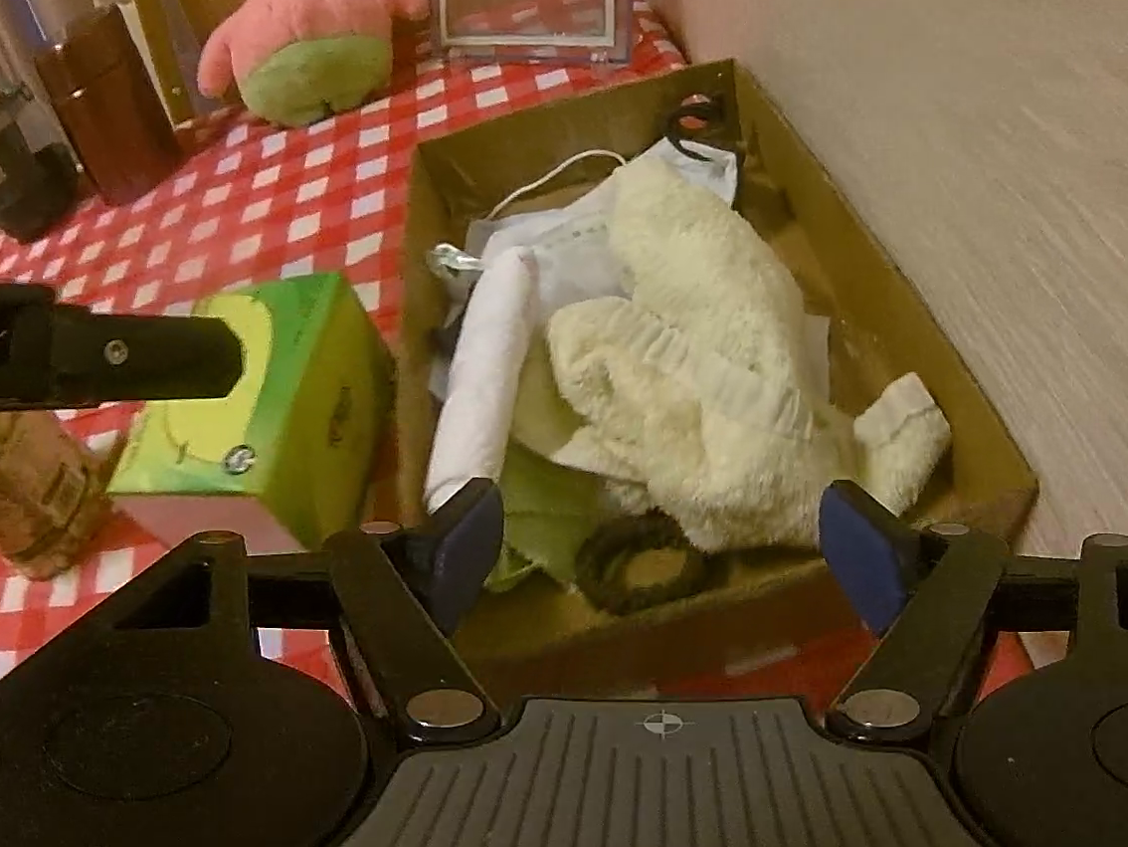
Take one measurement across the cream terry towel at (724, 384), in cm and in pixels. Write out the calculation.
True span ≈ 15.3 cm
Edges: (592, 300), (911, 503)
Span in the image = √((911 - 592)² + (503 - 300)²) = 378 px
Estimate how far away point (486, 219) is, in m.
0.481
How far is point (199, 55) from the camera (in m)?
0.703
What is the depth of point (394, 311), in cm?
43.7
